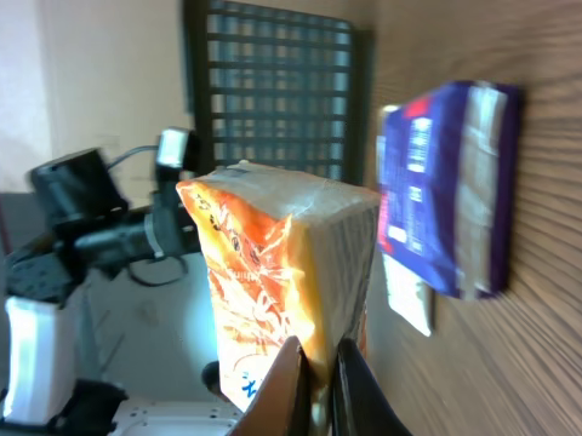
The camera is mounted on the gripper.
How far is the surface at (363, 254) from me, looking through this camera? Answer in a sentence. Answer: The surface at (363, 254) sits 99 mm from the camera.
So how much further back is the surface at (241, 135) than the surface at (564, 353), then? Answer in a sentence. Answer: With the surface at (564, 353) set to zero depth, the surface at (241, 135) sits at 413 mm.
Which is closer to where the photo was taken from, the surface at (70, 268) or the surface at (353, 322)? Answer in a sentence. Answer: Between the surface at (353, 322) and the surface at (70, 268), the nearer to the camera turns out to be the surface at (353, 322).
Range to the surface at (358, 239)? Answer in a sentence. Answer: From the lens, the surface at (358, 239) is about 96 mm away.
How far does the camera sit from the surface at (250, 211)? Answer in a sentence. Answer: The surface at (250, 211) has a depth from the camera of 98 mm.
